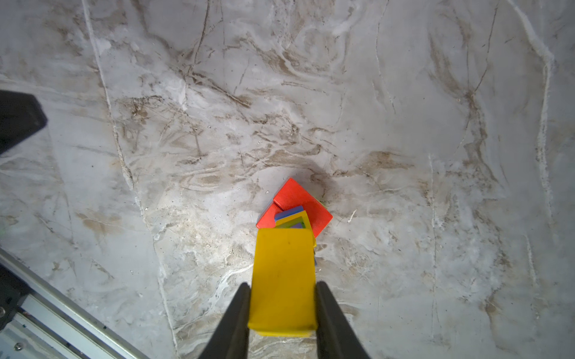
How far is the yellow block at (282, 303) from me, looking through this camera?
About 8.5 cm.
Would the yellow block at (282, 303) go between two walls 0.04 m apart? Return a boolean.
True
